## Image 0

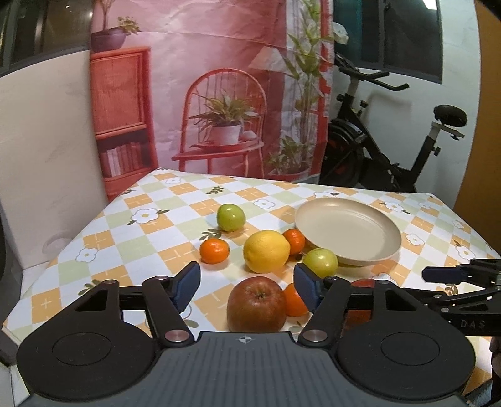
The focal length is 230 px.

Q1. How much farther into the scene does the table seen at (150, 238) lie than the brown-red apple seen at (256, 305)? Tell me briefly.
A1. It's 163 mm farther away.

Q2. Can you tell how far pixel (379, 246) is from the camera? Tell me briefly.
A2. Its depth is about 350 mm.

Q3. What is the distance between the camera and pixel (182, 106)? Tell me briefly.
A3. Approximately 796 mm.

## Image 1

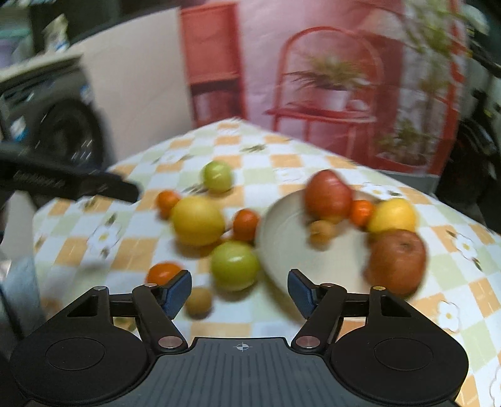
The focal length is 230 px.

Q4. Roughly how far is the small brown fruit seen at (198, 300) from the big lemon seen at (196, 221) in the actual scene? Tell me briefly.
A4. Roughly 83 mm in a straight line.

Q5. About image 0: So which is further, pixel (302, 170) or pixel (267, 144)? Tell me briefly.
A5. Pixel (302, 170) is the farther one.

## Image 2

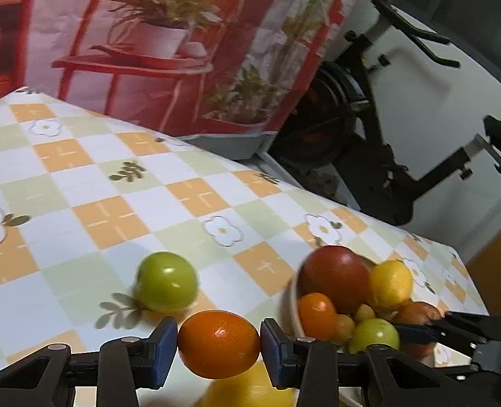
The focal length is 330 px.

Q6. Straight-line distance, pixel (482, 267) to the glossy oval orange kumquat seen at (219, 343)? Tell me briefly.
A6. Approximately 964 mm.

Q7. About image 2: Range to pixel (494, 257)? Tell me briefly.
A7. Approximately 765 mm.

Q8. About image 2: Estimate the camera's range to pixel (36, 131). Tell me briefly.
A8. The camera is 328 mm from pixel (36, 131).

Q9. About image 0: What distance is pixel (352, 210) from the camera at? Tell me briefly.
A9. Depth: 441 mm.

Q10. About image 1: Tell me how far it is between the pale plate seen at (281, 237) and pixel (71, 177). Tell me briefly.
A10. Roughly 216 mm in a straight line.

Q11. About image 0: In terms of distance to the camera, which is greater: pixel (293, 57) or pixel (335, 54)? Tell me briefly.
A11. The more distant is pixel (335, 54).

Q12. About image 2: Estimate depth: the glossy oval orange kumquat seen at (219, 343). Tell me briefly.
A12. That's 134 mm.

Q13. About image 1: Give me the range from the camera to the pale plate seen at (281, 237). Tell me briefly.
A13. Depth: 262 mm.

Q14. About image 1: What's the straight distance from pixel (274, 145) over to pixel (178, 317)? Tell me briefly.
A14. I get 389 mm.

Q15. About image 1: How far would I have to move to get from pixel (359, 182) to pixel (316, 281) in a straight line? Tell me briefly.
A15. ~225 mm

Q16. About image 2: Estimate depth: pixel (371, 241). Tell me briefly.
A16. Estimated at 476 mm.

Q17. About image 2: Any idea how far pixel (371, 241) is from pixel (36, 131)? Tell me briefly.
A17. About 475 mm apart.

